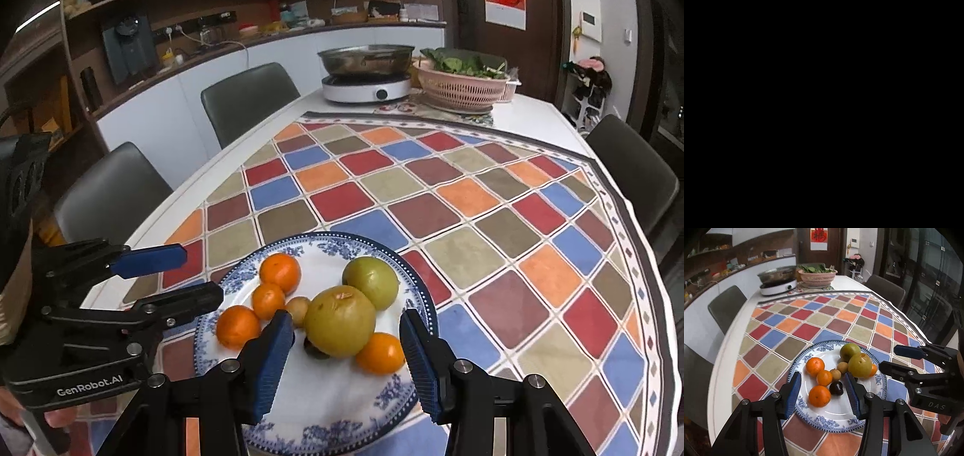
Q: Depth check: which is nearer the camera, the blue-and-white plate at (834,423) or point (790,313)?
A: the blue-and-white plate at (834,423)
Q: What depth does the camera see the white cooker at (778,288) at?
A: around 527 millimetres
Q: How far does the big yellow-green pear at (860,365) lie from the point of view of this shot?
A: around 181 millimetres
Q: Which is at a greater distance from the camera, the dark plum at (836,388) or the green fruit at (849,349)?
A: the green fruit
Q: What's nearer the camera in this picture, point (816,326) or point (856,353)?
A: point (856,353)
